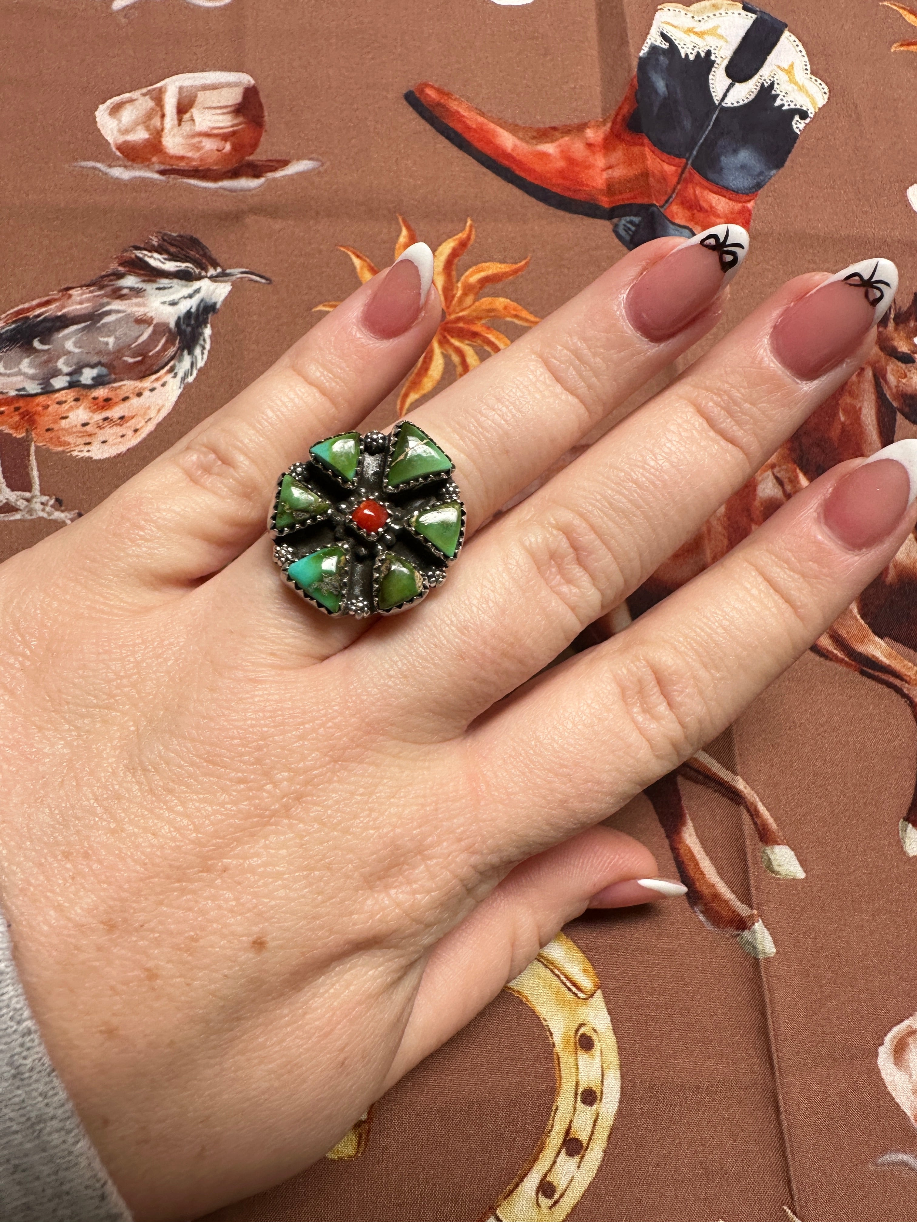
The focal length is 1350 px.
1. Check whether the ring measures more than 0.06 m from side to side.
nope
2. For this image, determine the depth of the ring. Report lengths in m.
approximately 0.17 m
